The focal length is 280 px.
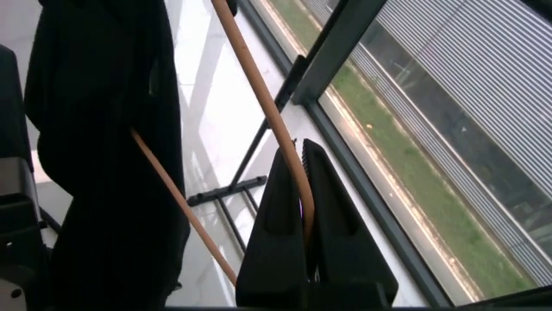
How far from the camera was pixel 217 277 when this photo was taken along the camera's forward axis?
3.559ft

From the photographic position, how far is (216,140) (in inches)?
57.70

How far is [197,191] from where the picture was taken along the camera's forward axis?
1.271 meters

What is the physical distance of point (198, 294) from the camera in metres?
1.029

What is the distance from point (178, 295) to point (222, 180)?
518 millimetres

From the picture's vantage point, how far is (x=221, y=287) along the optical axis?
1.071 metres

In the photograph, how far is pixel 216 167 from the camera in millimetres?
1376

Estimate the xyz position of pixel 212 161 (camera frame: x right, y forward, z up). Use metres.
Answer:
(-0.305, 1.384, -0.039)

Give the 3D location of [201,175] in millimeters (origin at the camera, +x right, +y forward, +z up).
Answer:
(-344, 1321, -102)

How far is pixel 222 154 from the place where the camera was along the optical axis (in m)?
1.427

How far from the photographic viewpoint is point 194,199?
1215 millimetres

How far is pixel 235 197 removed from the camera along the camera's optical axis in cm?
127.8

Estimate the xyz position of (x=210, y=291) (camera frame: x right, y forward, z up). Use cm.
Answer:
(-24.3, 104.8, -51.8)
